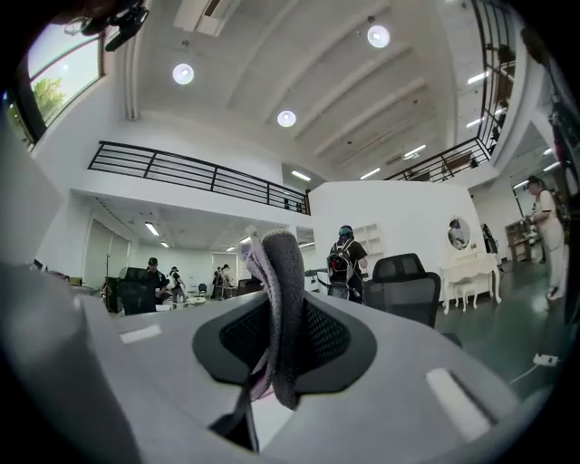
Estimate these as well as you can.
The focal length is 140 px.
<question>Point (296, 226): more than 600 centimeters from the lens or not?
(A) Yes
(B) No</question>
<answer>B</answer>
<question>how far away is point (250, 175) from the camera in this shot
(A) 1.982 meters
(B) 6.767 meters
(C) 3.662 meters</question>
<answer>C</answer>
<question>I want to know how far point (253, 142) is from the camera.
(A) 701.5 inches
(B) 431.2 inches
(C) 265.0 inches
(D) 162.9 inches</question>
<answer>D</answer>
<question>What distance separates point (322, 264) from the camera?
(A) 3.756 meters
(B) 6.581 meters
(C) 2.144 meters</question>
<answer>A</answer>
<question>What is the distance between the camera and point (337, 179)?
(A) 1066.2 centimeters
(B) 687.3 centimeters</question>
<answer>B</answer>
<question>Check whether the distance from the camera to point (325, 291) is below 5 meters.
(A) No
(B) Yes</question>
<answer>B</answer>
